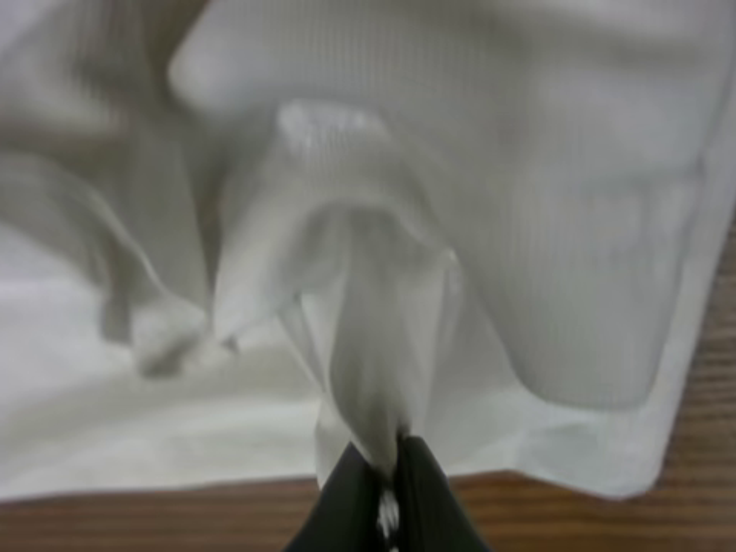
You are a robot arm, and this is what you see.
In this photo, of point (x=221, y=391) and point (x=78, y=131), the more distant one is point (x=221, y=391).
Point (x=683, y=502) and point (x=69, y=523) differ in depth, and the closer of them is point (x=683, y=502).
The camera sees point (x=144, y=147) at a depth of 4.5 inches.
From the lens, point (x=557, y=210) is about 4.3 inches away.
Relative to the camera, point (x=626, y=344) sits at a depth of 4.8 inches.
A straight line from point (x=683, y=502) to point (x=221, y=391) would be 5.6 inches long.
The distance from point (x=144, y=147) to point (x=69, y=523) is 6.3 inches.
